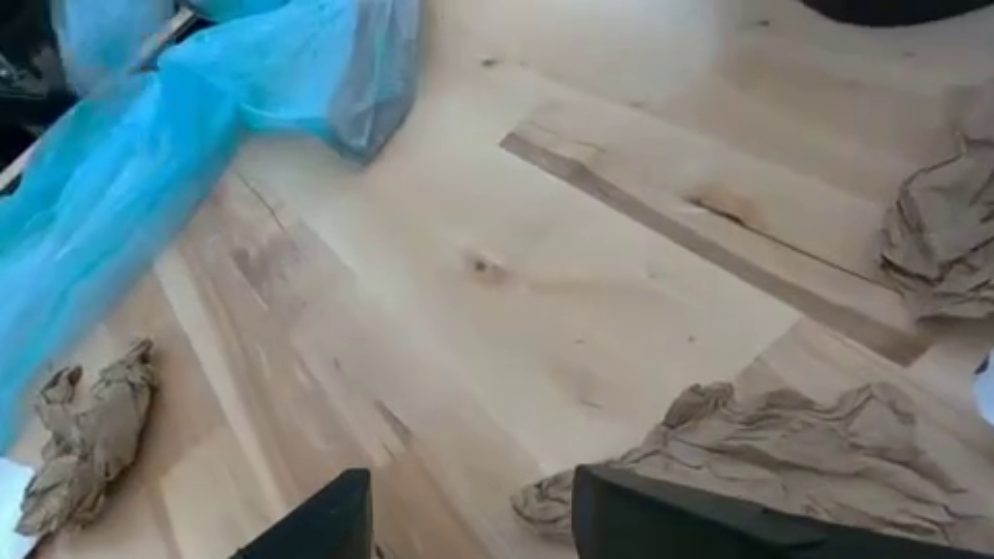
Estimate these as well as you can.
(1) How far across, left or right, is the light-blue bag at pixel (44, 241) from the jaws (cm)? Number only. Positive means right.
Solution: -25.5
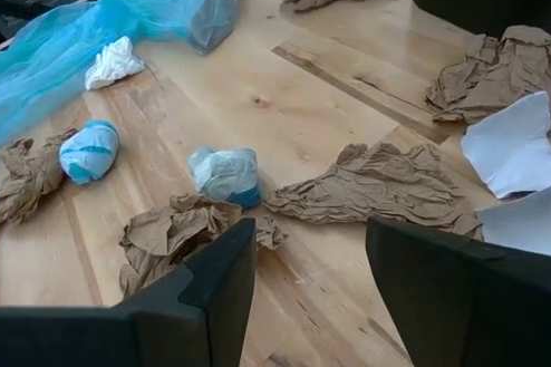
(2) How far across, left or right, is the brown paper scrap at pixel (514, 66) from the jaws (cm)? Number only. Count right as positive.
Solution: 13.3
